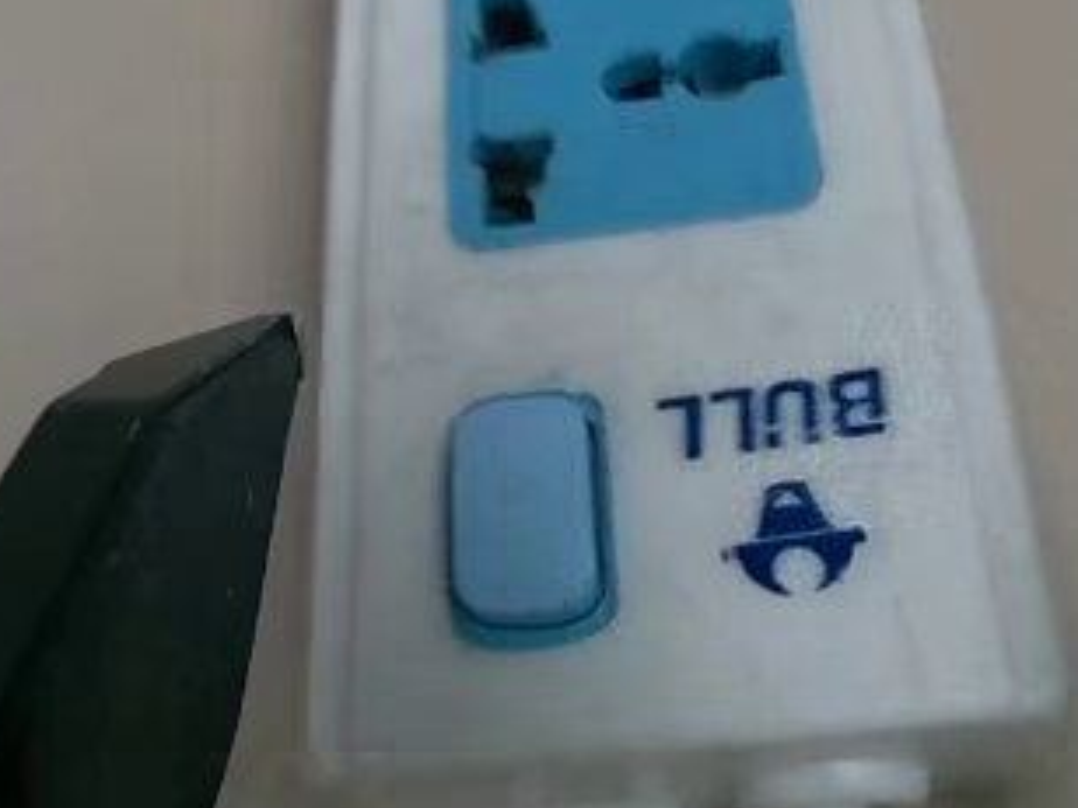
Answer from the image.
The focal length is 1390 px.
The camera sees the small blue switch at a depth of 4 in.
